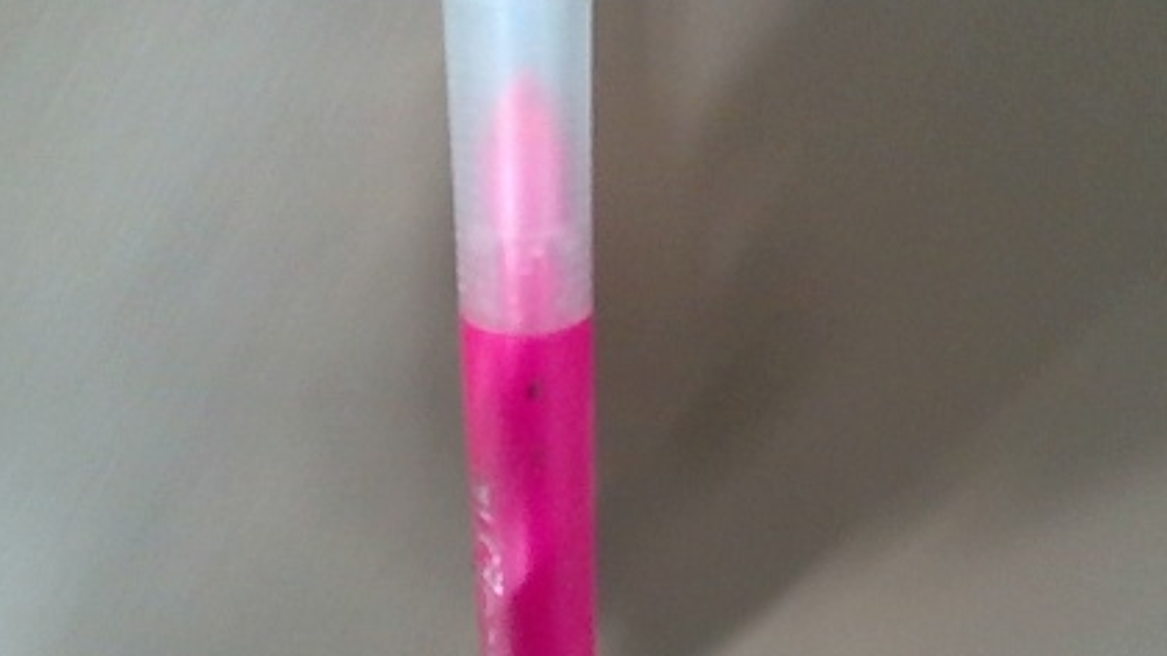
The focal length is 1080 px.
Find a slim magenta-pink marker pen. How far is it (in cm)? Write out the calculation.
Pixel: (526, 548)
Endpoints: (468, 470), (596, 469)
Size in pixels = sqrt((596 - 468)**2 + (470 - 469)**2) = 128 px
Actual size ~ 1.6 cm
Distance = focal length * actual size / size in pixels = 1080 * 1.6 / 128 = 13.5 cm
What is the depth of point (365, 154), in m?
0.138
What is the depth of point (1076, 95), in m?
0.131
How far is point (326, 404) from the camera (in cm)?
15.8
